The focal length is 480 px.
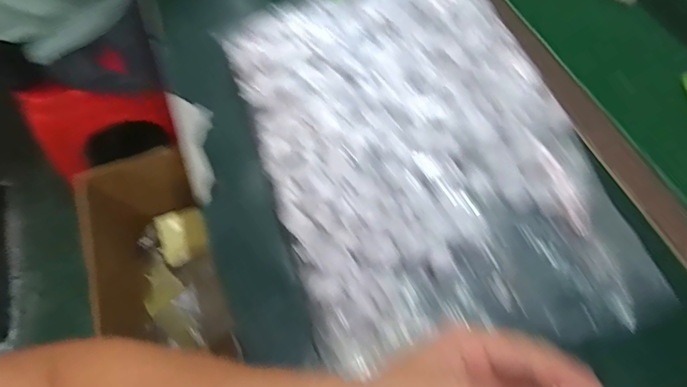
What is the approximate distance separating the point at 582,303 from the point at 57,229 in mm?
1318

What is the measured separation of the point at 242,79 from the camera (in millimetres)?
493

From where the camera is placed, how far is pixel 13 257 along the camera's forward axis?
1183 mm

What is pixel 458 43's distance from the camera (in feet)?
1.528

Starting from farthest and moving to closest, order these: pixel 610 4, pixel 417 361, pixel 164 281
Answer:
pixel 164 281, pixel 610 4, pixel 417 361

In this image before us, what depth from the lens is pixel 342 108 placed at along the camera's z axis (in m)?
0.456

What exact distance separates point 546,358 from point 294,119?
0.299 m

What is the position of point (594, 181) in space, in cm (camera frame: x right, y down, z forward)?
(23.3, -1.3, 44.3)

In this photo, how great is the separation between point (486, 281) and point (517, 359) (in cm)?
14.5

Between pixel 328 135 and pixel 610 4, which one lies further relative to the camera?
pixel 610 4

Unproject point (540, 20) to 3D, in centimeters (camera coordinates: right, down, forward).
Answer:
(30.8, -27.1, 72.4)

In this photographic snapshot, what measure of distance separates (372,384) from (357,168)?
7.98 inches

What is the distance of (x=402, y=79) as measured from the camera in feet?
1.474

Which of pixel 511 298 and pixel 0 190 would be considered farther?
pixel 0 190

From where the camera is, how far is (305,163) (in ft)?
1.503

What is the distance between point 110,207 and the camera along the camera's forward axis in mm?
1077

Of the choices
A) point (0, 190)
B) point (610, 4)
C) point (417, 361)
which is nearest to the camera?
point (417, 361)

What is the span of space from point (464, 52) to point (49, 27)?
2.152 feet

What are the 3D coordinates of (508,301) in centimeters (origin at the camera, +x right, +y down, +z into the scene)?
(14.1, 9.1, 42.0)

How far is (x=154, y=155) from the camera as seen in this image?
0.922 metres

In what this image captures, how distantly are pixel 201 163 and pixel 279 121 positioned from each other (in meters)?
0.101

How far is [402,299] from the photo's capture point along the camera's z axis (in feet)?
1.385

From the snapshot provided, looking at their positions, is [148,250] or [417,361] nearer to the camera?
[417,361]
